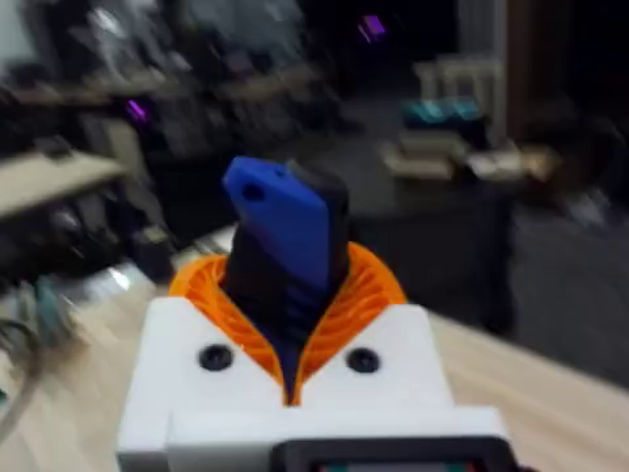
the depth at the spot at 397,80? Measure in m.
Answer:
5.63
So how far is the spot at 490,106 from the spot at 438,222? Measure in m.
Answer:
2.32
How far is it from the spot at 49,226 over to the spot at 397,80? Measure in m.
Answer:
4.55
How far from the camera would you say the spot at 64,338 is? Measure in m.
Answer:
0.79
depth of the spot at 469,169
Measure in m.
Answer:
2.81
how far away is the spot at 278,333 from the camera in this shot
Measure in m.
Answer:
0.17
